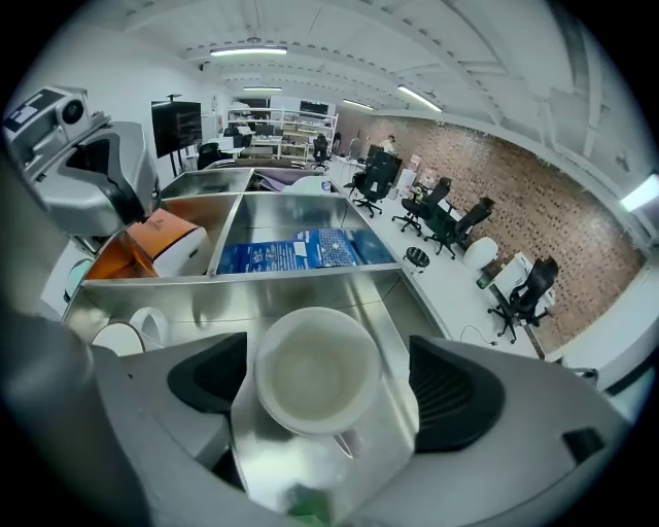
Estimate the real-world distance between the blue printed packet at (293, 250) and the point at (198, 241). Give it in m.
~0.158m
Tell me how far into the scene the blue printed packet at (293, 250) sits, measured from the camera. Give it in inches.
~11.1in
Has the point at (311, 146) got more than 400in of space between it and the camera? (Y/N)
N
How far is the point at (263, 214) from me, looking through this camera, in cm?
~31.7cm
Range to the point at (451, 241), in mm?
~2460mm
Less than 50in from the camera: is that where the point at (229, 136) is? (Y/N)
N
